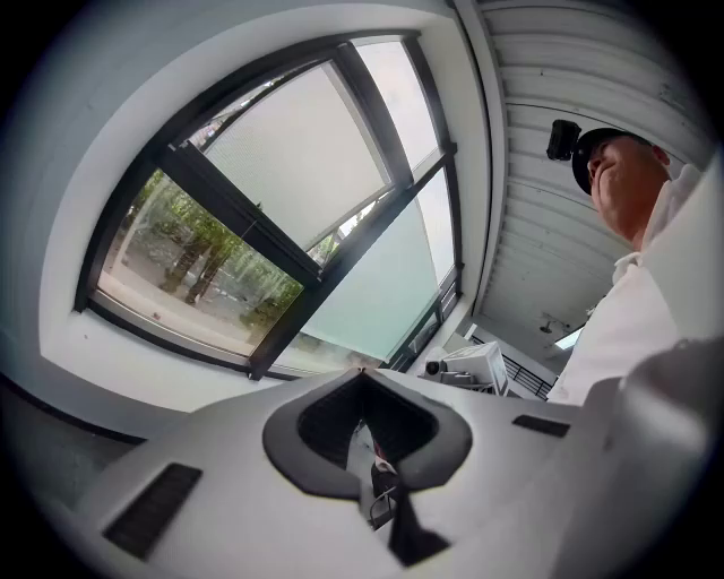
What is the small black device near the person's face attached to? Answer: It is attached to the front of the dark cap on the person's head.
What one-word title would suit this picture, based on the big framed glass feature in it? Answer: Window
Is the blind seen at <300, 160> at less than 1100 millimetres from the camera? Answer: yes
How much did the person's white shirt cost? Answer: I can't tell what the shirt cost from this photo.
